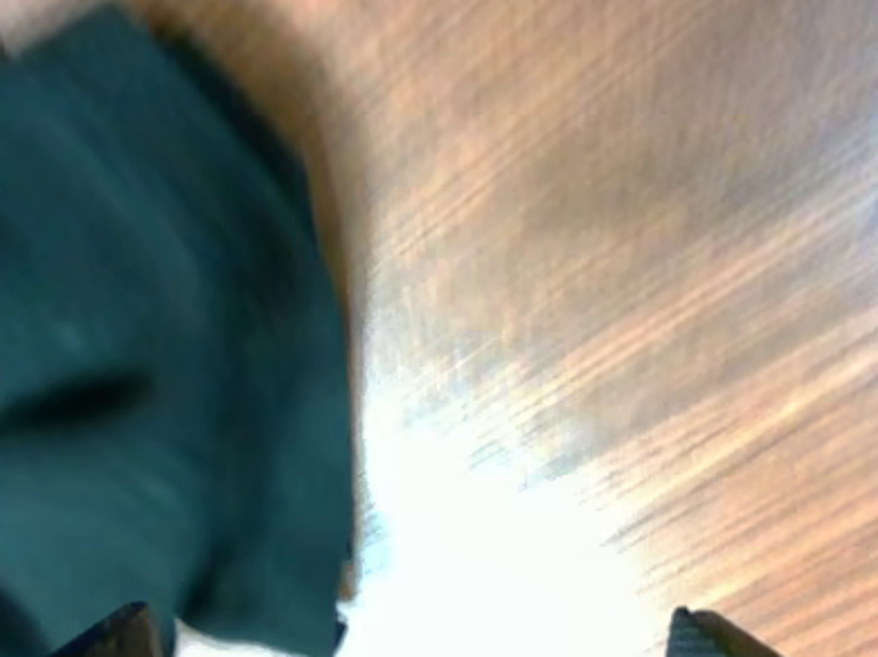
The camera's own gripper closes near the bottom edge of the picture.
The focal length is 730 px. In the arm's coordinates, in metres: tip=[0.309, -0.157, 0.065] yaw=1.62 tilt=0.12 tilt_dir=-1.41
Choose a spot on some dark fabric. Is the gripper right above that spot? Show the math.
Dark fabric: at (34, 424)
Where the gripper would land: (471, 386)
Gap right in the image ≈ -0.108 m
Gap up in the image ≈ -0.016 m
Image right, in the arm's axes = (cos(yaw), sin(yaw)) = (cos(1.62), sin(1.62)) = (-0.049, 0.999)
Image up, in the arm's axes = (-sin(yaw), cos(yaw)) = (-0.999, -0.049)
Move = gap right * image right + gap up * image up = -0.108 * (-0.049, 0.999) + (-0.016) * (-0.999, -0.049) = (0.021, -0.107) m
Goal = tip + move = (0.309, -0.157) + (0.021, -0.107) = (0.330, -0.264) m
Length of the move = sqrt(0.021^2 + (-0.107)^2) = 0.109 m
Lined up (within 0.02 m)? 0.109 >= 0.02, so no
